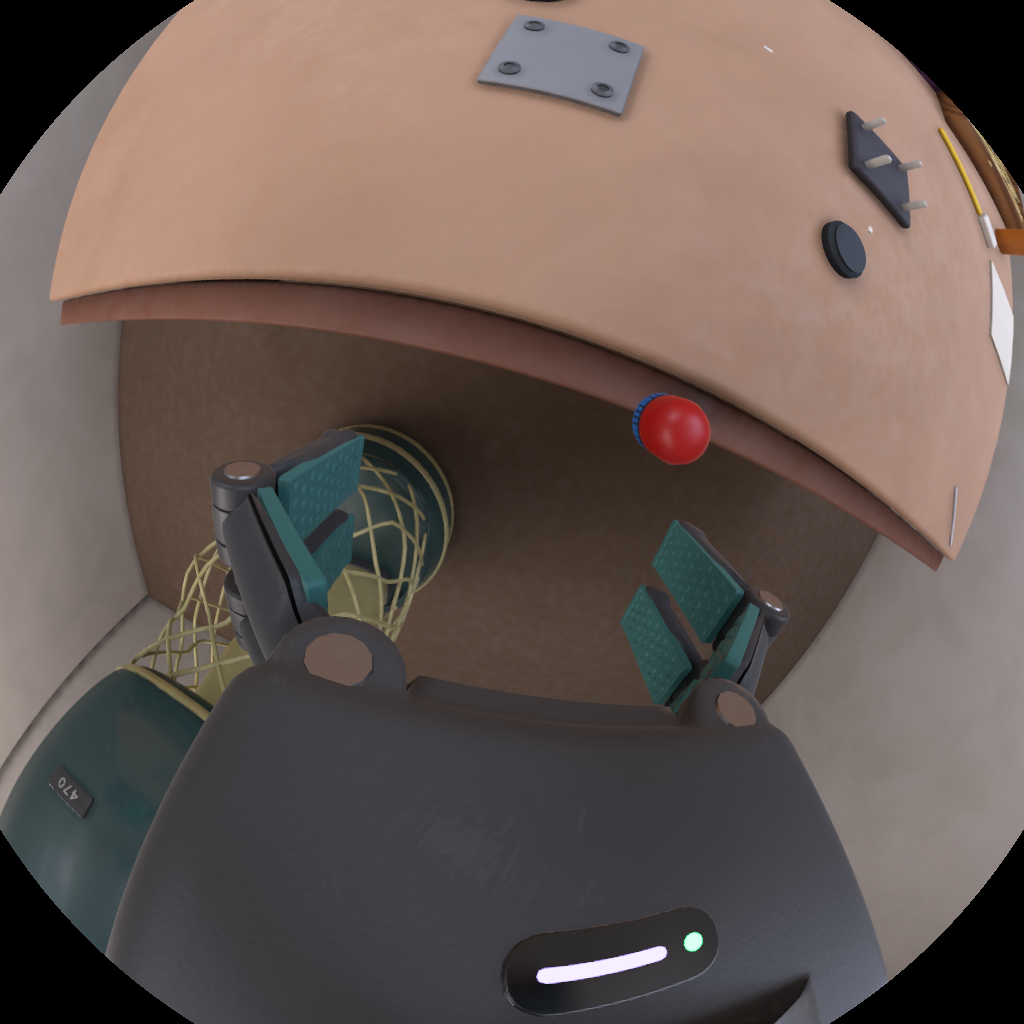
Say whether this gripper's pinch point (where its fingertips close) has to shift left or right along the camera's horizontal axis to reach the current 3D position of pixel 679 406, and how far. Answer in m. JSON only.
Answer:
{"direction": "right", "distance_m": 0.121}

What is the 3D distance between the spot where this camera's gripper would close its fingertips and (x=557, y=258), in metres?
0.257

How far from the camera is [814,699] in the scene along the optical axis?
4.460 feet

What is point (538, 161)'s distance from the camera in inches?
8.28

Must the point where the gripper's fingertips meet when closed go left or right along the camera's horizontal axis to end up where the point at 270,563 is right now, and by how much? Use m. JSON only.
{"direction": "left", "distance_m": 0.037}

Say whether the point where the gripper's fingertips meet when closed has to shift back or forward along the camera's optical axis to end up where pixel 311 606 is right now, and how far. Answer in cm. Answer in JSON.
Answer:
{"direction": "back", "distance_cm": 8.2}

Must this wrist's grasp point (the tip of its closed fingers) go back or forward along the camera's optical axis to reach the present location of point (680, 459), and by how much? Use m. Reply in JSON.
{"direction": "forward", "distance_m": 0.118}

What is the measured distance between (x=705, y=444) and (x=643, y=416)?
0.173 feet

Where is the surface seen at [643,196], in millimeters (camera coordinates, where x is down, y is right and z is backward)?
(-281, 117, -222)

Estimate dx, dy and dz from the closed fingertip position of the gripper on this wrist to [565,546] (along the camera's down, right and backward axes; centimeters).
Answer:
(10.7, 18.4, -109.7)

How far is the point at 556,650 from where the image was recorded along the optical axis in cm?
142.5

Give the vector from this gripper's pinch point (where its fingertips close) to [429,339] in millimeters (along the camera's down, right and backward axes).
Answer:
(-175, -77, -185)

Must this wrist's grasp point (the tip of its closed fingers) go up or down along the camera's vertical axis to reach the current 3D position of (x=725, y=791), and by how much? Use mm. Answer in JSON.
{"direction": "down", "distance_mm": 21}

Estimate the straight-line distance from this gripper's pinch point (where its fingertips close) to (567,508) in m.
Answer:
1.057

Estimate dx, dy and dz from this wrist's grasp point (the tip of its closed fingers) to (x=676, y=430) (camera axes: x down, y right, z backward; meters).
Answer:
(-0.068, 0.117, -0.105)

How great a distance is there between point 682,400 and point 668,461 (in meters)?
0.047

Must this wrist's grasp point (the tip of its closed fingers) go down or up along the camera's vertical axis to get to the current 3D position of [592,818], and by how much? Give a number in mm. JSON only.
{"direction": "down", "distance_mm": 17}

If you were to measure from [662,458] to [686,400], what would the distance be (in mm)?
48

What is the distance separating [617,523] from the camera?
119.4 centimetres

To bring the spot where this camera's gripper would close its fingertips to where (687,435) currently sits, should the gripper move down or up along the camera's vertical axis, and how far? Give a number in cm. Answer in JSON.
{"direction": "up", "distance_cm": 6.5}
